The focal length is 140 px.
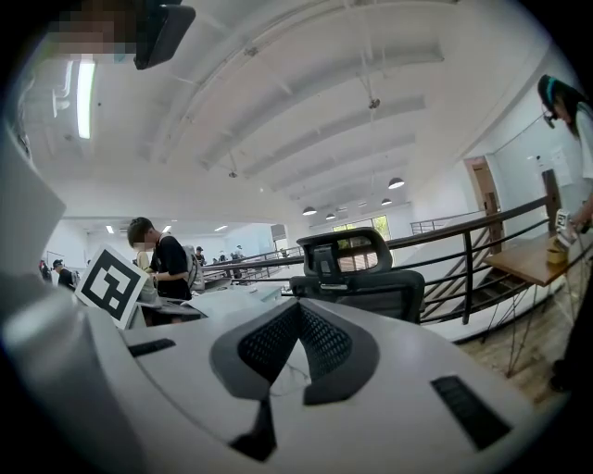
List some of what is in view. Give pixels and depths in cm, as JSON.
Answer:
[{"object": "chair", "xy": [357, 277], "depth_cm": 40.1}]

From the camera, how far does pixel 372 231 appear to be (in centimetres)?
39.9

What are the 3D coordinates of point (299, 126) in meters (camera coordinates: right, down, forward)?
(0.049, -2.674, 3.009)

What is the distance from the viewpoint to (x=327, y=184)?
5.98 metres

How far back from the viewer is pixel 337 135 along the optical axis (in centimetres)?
342.5

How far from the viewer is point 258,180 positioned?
5311 millimetres

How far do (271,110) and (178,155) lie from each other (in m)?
2.53

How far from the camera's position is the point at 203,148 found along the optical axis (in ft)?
9.19

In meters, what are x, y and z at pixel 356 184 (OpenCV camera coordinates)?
(2.677, -2.218, 5.955)

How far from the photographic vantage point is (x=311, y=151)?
4032 mm

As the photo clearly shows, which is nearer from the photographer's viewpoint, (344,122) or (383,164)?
(344,122)

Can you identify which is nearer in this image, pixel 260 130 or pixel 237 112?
pixel 237 112

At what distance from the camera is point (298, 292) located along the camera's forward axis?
614 mm

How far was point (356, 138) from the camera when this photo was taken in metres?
3.52

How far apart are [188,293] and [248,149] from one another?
381.8 cm

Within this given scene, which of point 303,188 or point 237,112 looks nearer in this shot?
point 237,112

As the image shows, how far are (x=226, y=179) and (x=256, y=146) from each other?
64.82 inches

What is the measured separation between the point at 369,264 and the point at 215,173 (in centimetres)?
498.0
